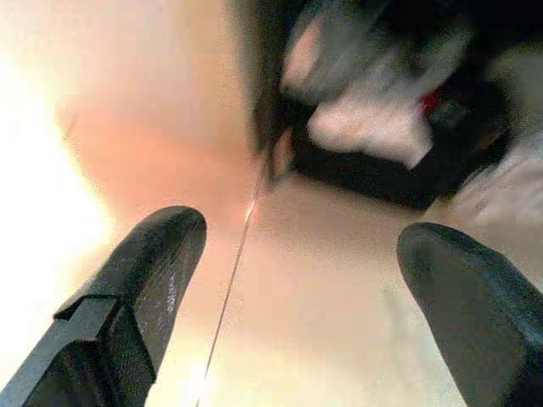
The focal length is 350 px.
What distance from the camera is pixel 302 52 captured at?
656 mm

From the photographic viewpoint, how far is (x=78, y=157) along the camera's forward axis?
2.998 feet

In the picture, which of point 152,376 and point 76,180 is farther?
point 76,180

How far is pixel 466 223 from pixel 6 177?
3.857 ft

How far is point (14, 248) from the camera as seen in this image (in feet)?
2.717

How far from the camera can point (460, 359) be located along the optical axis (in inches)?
3.06

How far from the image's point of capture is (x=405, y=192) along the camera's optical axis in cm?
79.5

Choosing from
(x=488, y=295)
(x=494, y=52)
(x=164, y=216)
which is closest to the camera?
(x=488, y=295)

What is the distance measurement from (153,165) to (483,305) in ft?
2.931

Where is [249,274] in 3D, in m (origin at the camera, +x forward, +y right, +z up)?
(0.775, -0.061, -0.165)

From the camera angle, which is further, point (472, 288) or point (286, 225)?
point (286, 225)

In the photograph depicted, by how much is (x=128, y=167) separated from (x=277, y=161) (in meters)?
0.384

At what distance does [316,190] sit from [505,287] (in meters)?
0.783

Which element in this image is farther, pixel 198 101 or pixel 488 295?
pixel 198 101

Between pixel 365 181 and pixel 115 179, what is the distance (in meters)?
0.623

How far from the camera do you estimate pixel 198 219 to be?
0.317 ft

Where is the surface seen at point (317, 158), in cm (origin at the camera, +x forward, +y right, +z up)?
(79.5, 9.6, 9.7)

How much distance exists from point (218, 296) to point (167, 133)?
0.455 m

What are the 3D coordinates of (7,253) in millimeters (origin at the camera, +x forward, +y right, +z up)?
(824, -653, -129)

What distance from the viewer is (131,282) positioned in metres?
0.063

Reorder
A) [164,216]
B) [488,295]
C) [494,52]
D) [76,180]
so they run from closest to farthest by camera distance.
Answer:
[488,295] < [164,216] < [494,52] < [76,180]

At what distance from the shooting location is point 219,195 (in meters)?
0.844

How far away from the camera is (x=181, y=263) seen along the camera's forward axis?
0.084 meters
